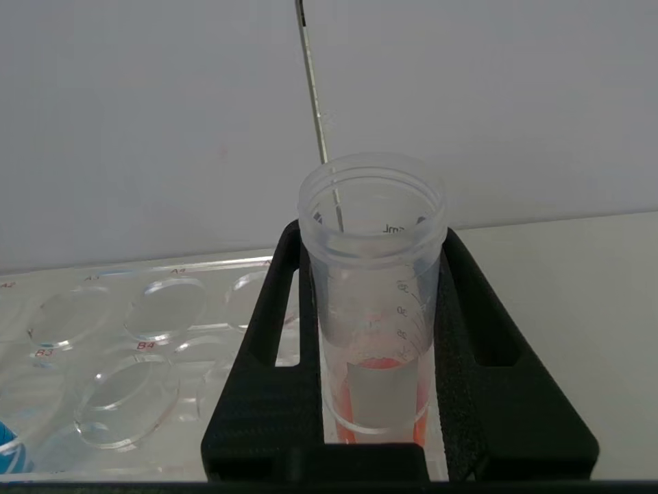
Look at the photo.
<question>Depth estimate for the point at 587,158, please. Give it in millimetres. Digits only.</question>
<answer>259</answer>
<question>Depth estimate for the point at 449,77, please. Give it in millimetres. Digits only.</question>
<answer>231</answer>
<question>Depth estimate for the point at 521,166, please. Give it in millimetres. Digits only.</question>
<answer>263</answer>
